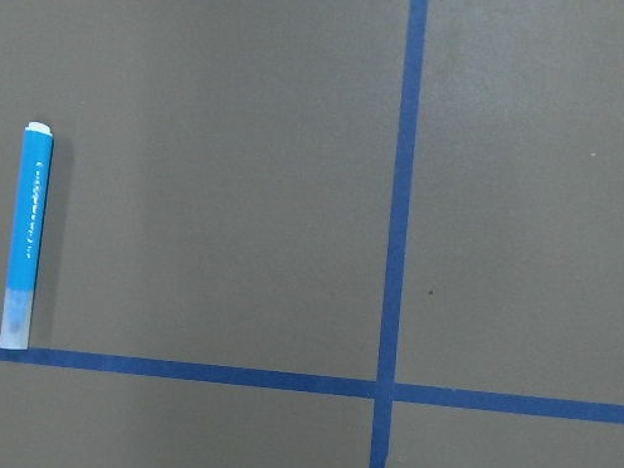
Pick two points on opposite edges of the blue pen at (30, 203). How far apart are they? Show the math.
Physical size ≈ 13.4 cm
Opposite edges: (12, 349), (40, 123)
Apparent size = √((40 − 12)² + (349 − 123)²) = 228 px
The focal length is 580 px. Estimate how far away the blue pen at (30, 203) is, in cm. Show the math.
Depth = focal length × physical size ÷ apparent size = 580 × 13.4 ÷ 228 = 34.1 cm
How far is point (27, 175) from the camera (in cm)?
34.0
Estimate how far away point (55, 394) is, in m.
0.346
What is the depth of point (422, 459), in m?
0.323
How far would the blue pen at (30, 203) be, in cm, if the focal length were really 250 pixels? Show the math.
Depth = focal length × physical size ÷ apparent size = 250 × 13.4 ÷ 228 = 14.7 cm
